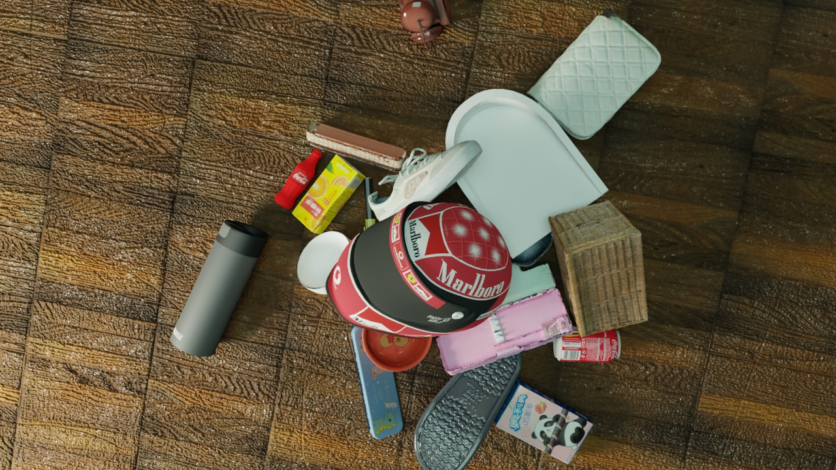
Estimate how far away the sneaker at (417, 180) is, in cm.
99.9
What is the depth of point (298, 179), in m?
1.061
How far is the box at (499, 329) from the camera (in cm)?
104.8
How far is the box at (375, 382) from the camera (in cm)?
108.0
